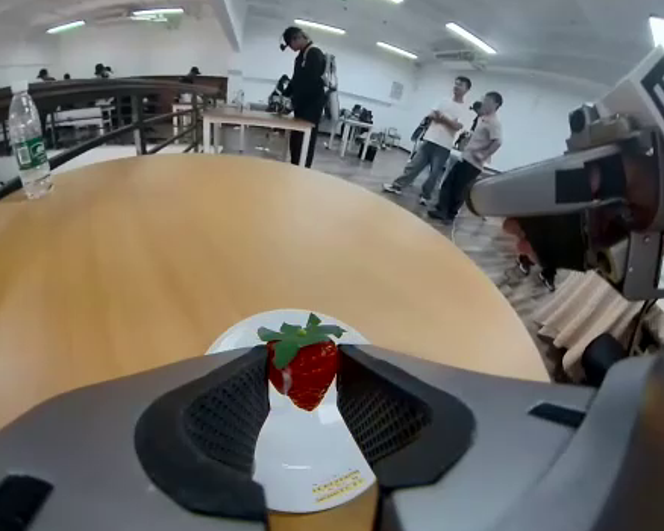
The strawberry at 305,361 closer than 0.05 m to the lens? no
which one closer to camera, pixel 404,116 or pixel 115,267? pixel 115,267
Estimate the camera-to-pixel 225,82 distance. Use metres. approx. 4.02 m
